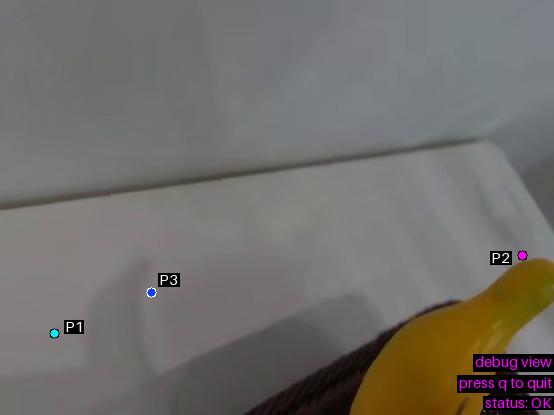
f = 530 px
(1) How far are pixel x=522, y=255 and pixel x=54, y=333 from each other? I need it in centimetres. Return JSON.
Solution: {"result_cm": 54.7}
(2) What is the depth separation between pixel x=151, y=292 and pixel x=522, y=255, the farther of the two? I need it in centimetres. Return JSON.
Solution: {"result_cm": 28.3}
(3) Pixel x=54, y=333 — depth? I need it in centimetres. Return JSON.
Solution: {"result_cm": 32.2}
